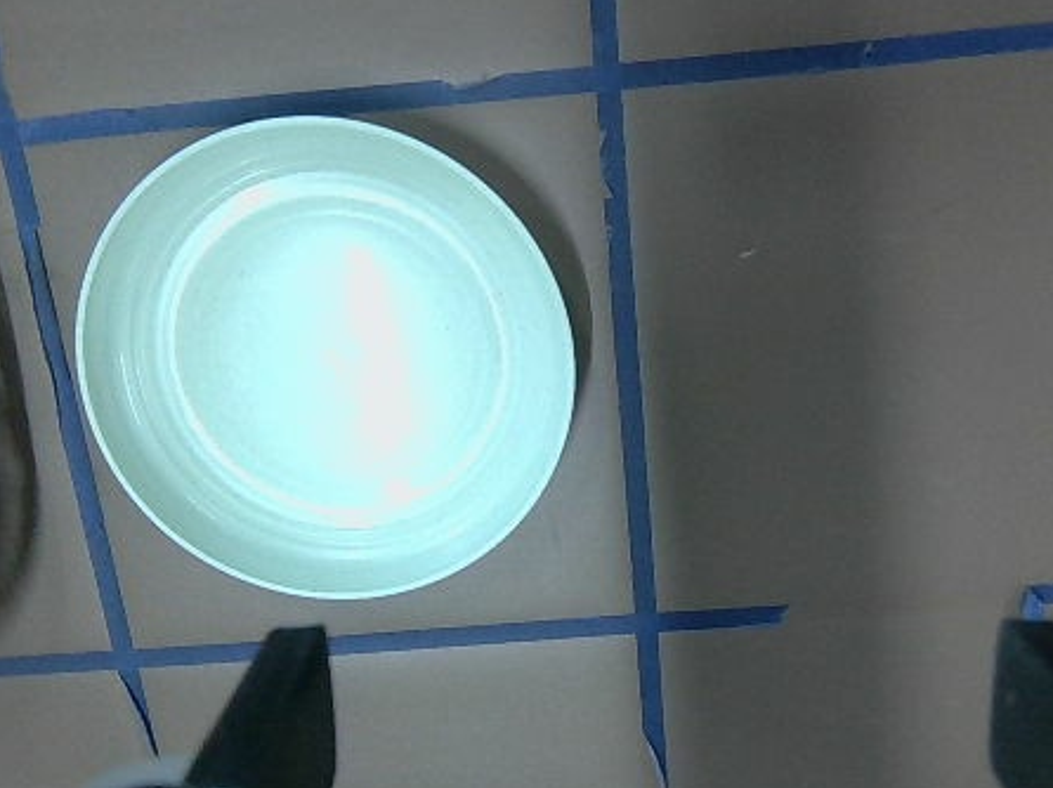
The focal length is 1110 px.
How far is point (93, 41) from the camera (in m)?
0.423
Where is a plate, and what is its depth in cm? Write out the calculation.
Pixel: (322, 338)
Edges: (79, 358), (572, 358)
Size in pixels = 572 - 79 = 493 px
True size ~ 19.6 cm
Depth = focal length * true size / size in pixels = 1110 * 19.6 / 493 = 44.1 cm
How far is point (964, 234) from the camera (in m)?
0.440
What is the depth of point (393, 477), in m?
0.469
